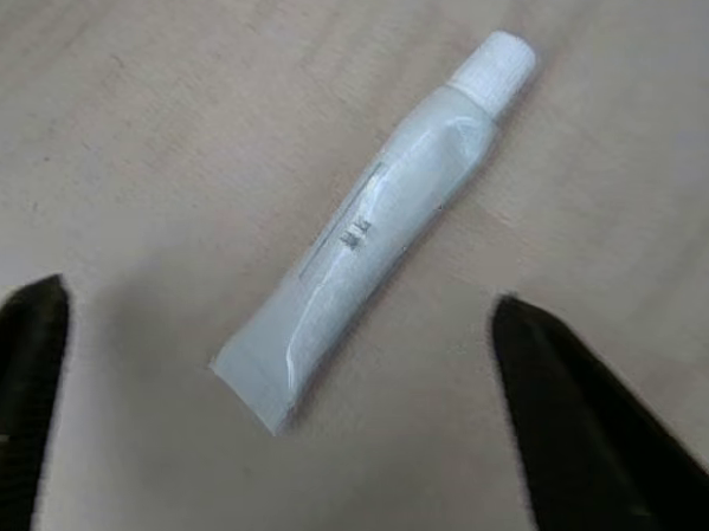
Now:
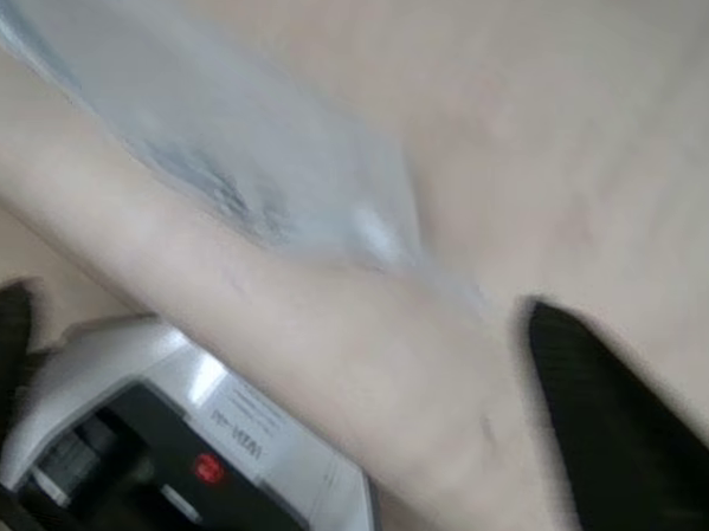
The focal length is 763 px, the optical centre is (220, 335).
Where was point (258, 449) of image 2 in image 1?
hidden
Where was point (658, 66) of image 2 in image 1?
out of view
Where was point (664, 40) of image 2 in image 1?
out of view
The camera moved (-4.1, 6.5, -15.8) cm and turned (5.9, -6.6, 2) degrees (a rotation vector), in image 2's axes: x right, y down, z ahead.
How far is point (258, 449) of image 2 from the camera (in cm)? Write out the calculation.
Same point in image 1: hidden, so can't triangulate
Depth ~ 83.6 cm
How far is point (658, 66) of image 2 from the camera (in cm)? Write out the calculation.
Same point in image 1: out of view, so can't triangulate
Depth ~ 26.4 cm
